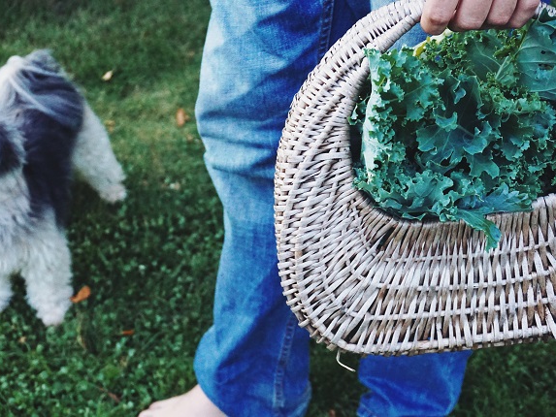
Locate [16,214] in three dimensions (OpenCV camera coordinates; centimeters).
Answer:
(-101, 2, 256)

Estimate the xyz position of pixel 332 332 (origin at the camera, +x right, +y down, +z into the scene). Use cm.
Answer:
(11, 24, 130)

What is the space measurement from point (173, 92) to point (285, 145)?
275 centimetres

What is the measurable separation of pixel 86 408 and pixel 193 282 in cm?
69

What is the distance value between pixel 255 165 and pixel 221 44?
0.32m

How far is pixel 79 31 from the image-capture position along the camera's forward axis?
428 cm

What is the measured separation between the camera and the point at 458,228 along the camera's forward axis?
4.16 ft

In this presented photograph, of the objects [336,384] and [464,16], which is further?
[336,384]

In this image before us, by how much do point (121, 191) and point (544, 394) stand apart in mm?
2009

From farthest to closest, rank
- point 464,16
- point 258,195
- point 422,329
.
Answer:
point 258,195 > point 422,329 > point 464,16

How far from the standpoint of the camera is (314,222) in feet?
4.00

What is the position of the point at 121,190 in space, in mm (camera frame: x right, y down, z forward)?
(-746, -86, 3183)

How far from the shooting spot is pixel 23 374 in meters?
2.45

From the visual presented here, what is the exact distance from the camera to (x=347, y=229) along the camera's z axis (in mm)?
1238

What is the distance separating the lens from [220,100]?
1.75 meters

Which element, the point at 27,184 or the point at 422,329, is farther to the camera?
the point at 27,184

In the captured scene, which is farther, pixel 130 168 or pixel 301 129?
pixel 130 168

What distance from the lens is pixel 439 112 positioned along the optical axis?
3.93 feet

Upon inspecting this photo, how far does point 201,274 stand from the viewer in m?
2.85

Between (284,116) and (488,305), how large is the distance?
27.9 inches

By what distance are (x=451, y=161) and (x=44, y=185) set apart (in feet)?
6.26

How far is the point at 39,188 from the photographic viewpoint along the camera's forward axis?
2.65 m

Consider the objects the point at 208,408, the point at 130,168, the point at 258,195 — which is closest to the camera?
the point at 258,195
